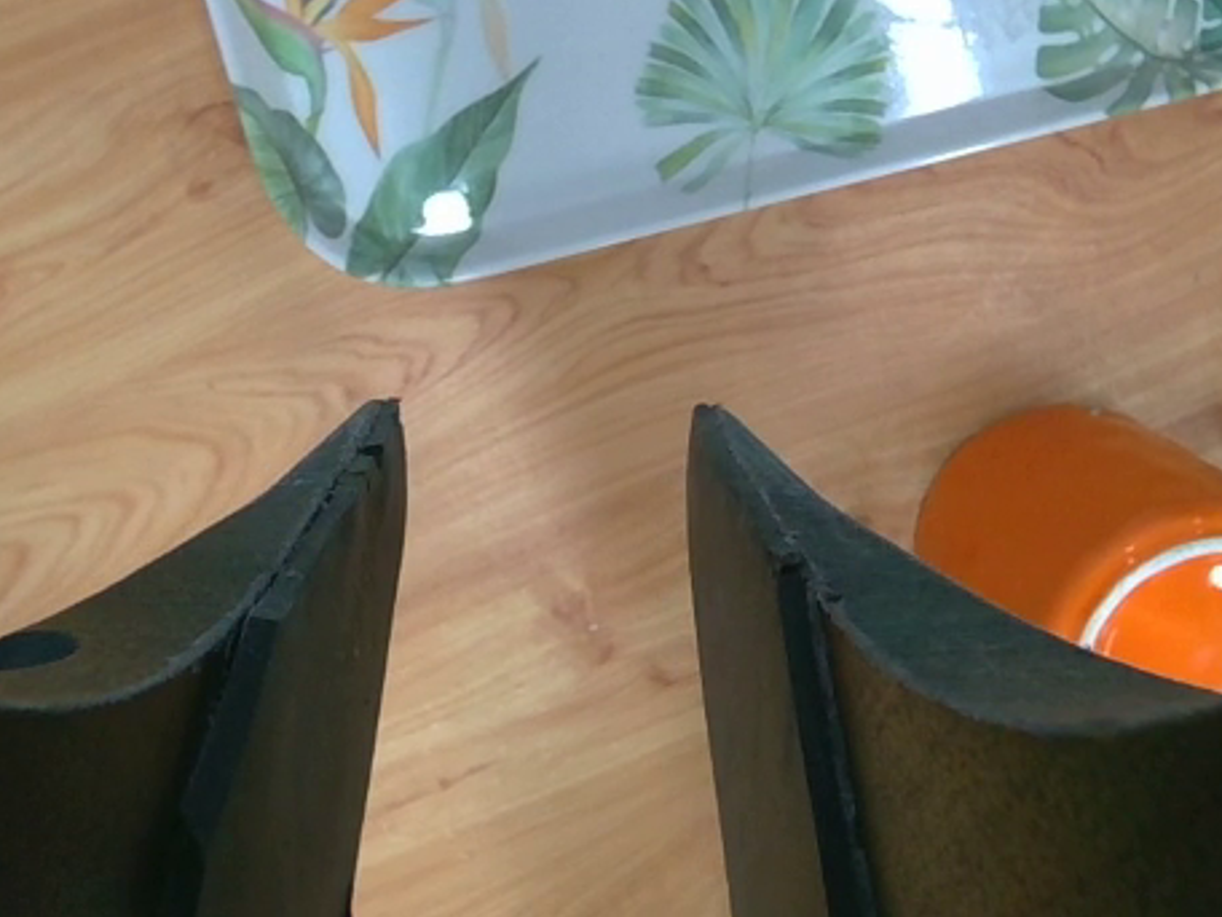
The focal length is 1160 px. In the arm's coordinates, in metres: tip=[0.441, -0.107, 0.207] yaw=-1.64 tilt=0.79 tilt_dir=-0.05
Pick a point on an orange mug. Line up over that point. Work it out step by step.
Orange mug: at (1089, 529)
Where the gripper would land: (558, 280)
Gap right in the picture ≈ 0.130 m
Gap up in the picture ≈ -0.052 m
Picture right, in the arm's axes = (cos(yaw), sin(yaw)) = (cos(-1.64), sin(-1.64)) = (-0.069, -0.998)
Picture up, in the arm's axes = (-sin(yaw), cos(yaw)) = (0.998, -0.069)
Move = gap right × picture right + gap up × picture up = 0.130 × (-0.069, -0.998) + (-0.052) × (0.998, -0.069) = (-0.061, -0.126) m
Target = tip + move = (0.441, -0.107) + (-0.061, -0.126) = (0.380, -0.233) m
Distance to move = √((-0.061)² + (-0.126)²) = 0.140 m
Lined up before the move (within 0.02 m)? 0.140 ≥ 0.02, so no
